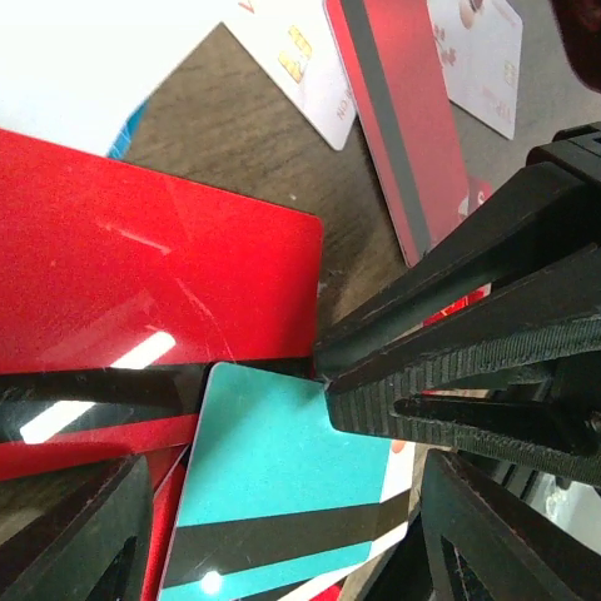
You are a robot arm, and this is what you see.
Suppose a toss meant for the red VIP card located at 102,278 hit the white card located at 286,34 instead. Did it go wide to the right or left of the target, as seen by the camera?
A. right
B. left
A.
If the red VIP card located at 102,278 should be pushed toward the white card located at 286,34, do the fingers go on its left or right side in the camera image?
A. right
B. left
B.
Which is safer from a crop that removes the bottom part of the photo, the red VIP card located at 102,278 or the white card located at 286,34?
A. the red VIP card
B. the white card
B.
